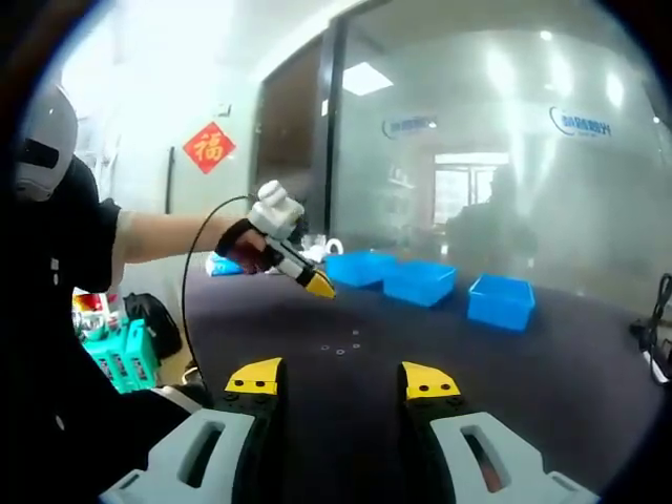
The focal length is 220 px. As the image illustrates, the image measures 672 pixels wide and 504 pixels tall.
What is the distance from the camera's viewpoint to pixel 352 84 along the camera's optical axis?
83.2 cm

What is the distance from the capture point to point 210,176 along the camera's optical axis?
1405 mm

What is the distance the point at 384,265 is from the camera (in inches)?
21.86

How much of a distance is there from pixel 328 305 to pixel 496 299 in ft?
0.947

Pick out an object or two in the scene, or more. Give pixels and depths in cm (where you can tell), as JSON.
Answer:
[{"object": "frosted glass wall", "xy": [492, 179]}, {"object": "red diamond-shaped sign", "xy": [209, 147], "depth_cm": 133.4}]

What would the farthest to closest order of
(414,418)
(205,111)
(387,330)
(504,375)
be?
(205,111) > (387,330) > (504,375) > (414,418)

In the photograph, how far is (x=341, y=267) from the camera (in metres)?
0.526

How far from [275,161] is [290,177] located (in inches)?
10.20

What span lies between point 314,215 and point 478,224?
0.721 metres

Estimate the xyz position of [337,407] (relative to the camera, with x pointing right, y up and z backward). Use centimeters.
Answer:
(-0.8, -12.7, -16.0)

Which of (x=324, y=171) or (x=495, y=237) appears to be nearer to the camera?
(x=495, y=237)

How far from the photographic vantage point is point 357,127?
0.860m

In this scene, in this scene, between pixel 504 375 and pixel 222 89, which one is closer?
pixel 504 375

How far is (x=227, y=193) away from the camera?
152.5cm

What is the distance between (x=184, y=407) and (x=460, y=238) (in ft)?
2.676

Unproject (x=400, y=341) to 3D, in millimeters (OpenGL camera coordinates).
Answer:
(71, -108, -274)

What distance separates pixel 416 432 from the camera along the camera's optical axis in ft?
0.179

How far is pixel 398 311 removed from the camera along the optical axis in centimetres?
37.4
